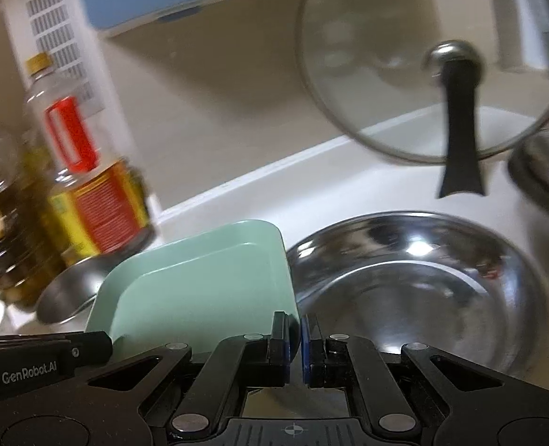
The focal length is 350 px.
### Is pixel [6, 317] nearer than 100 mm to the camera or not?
No.

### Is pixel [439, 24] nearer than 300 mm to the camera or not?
No.

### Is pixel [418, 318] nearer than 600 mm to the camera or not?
Yes.

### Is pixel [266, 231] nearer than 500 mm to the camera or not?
Yes.

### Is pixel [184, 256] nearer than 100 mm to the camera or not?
No.

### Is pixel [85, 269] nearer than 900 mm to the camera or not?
Yes.

